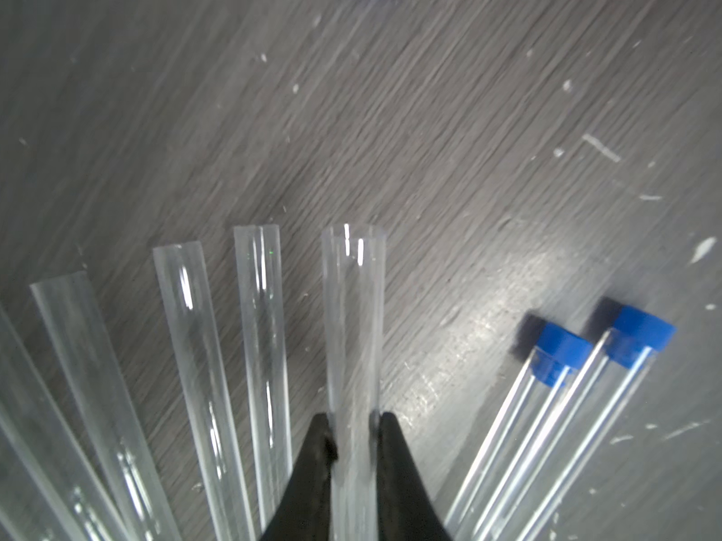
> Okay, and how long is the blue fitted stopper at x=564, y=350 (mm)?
21 mm
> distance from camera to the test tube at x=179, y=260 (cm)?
11.6 cm
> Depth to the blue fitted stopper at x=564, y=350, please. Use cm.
11.0 cm
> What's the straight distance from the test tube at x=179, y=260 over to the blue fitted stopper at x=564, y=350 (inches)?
5.8 in
